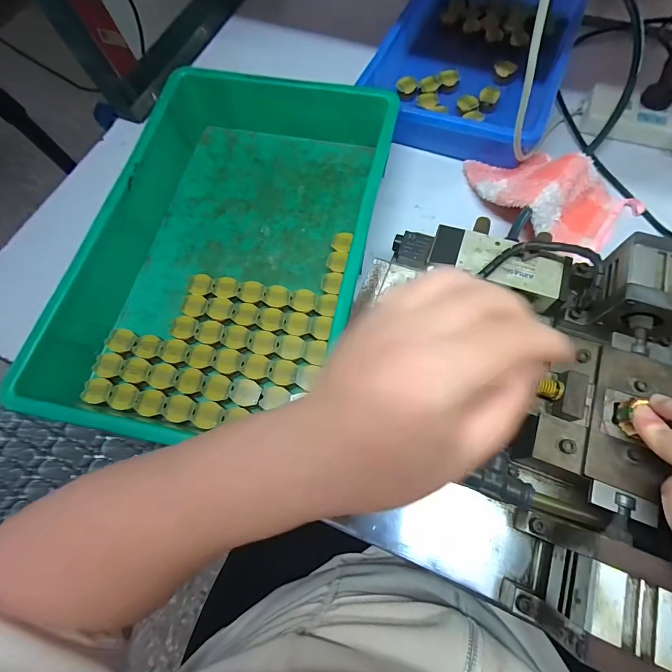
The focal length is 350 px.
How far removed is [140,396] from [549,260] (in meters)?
0.417

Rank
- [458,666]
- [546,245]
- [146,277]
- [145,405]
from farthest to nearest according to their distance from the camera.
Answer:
[146,277] > [145,405] > [546,245] > [458,666]

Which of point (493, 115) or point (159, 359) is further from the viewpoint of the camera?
point (493, 115)

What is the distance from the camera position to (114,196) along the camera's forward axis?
388mm

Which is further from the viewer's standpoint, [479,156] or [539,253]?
[479,156]

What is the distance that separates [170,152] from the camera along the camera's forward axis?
46.0 cm

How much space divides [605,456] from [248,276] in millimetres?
385

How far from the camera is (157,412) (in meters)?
0.359

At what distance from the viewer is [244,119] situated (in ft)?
1.609

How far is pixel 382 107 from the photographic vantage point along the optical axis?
0.421 m

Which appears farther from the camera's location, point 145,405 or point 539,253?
point 145,405

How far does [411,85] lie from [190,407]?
0.527m

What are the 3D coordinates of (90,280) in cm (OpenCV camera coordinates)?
(-24.8, -5.7, 36.8)

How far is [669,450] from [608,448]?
0.139ft

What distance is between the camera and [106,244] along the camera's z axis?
38.2 cm

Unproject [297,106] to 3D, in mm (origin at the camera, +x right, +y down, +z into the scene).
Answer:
(-49, -303, 457)

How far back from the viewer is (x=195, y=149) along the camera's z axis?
0.508m

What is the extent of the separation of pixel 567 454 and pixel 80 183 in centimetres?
72.0

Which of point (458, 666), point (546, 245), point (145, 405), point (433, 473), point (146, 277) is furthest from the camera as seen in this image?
point (146, 277)

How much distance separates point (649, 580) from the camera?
0.199 meters

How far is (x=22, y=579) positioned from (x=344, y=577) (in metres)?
0.232

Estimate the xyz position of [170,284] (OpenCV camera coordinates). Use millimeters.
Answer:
(-198, -63, 433)

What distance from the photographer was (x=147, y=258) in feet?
1.439
